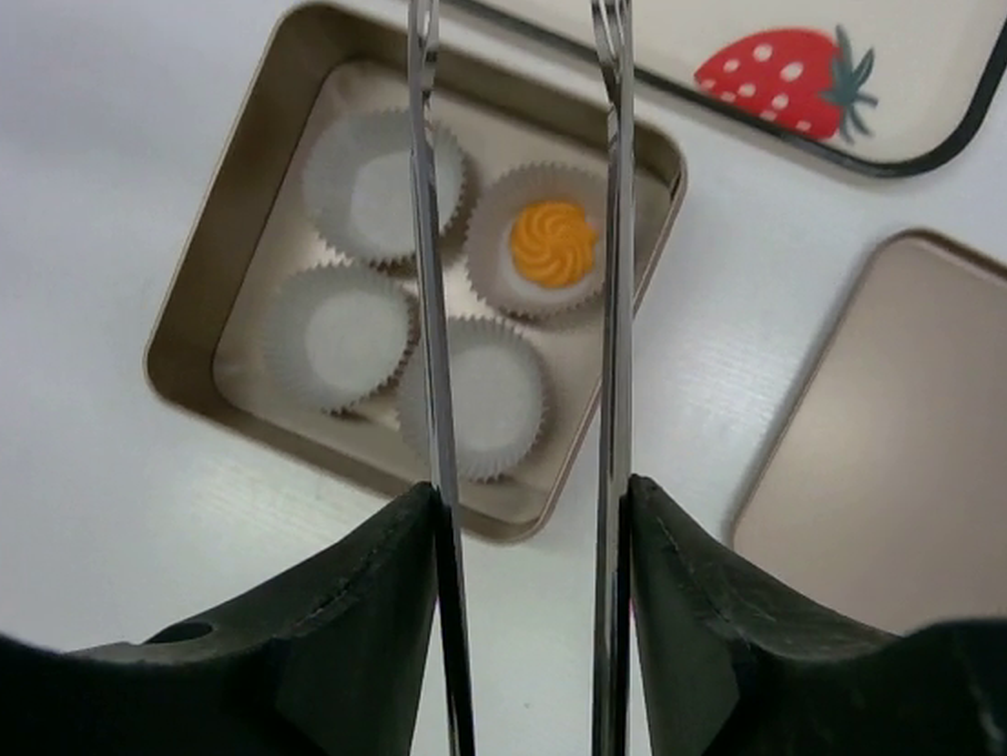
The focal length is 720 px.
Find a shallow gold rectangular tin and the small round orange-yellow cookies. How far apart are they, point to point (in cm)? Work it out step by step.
Shallow gold rectangular tin: pixel (206, 308), depth ~ 32.9 cm
Small round orange-yellow cookies: pixel (552, 241), depth ~ 33.2 cm
Difference across the image ~ 16.2 cm
Depth difference = 33.2 - 32.9 = 0.3 cm
Distance = sqrt(difference across the image**2 + depth difference**2) = sqrt(16.2**2 + 0.3**2) = 16.2 cm
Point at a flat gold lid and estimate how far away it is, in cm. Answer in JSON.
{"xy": [956, 434], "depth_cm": 33.6}
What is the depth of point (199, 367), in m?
0.340
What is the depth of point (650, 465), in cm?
34.5
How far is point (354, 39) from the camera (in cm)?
32.2
